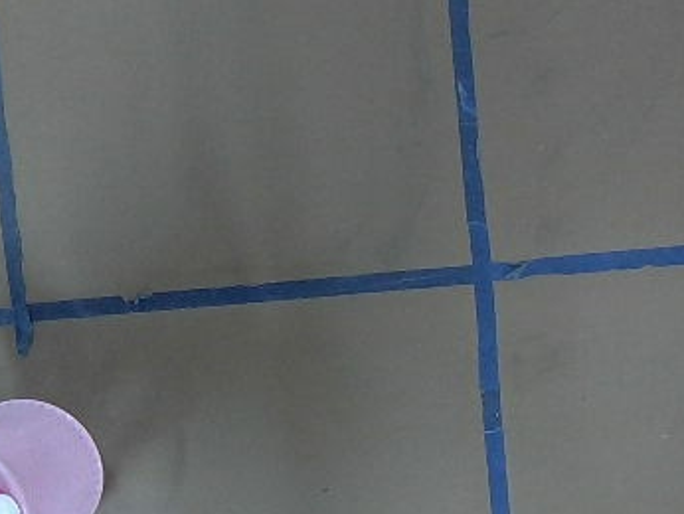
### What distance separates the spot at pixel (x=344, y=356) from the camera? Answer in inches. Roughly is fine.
Maybe 19 in.

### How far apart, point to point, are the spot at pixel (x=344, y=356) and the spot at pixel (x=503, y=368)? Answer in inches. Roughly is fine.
Looks like 3 in.

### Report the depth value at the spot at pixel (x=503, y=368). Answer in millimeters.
The depth is 476 mm.

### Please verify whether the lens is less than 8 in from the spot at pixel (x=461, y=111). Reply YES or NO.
NO

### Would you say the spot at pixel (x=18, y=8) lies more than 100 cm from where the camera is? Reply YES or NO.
NO

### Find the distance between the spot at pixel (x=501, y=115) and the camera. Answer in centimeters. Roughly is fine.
Roughly 47 cm from the viewpoint.

